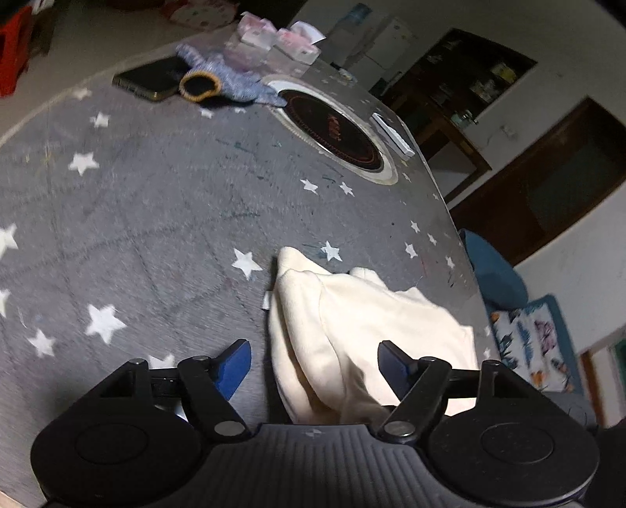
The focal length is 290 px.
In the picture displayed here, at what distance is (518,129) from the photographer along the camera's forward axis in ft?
6.373

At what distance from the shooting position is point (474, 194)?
88.92 inches

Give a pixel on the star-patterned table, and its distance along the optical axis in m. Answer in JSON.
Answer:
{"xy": [157, 203], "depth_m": 0.188}

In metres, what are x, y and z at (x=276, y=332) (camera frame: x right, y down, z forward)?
(-0.025, 0.037, 0.183)

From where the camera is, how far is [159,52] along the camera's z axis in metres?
0.301

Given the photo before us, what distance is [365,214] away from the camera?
359 millimetres

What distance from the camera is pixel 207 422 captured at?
61 millimetres

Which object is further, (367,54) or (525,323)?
(367,54)

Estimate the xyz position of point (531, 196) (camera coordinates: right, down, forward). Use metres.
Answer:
(1.824, -0.662, 1.878)

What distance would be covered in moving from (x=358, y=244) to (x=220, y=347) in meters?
0.198

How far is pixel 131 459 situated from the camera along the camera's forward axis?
0.041 meters

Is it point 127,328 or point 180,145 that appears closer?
point 127,328

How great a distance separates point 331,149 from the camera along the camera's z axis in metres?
0.424

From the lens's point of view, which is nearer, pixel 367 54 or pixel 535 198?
pixel 535 198

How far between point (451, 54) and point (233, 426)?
4.997 metres

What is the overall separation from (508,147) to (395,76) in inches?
109.13

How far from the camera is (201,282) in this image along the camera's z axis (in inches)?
7.14

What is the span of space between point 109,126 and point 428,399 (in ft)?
0.989
